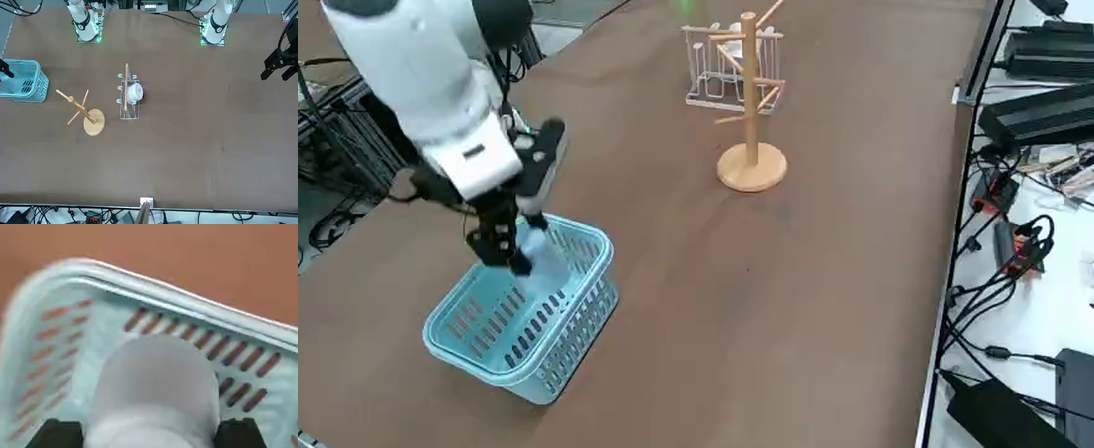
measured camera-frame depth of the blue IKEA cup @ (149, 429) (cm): 13
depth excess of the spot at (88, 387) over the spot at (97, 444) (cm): 28
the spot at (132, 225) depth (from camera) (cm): 37
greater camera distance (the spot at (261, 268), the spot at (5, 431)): spot at (261, 268)
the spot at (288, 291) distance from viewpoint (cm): 37
